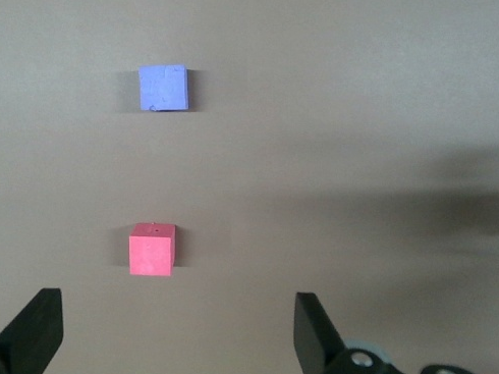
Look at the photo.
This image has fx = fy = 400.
how far is the block at pixel 152,242 away from the gripper tips
(Unit: millimetres) 407
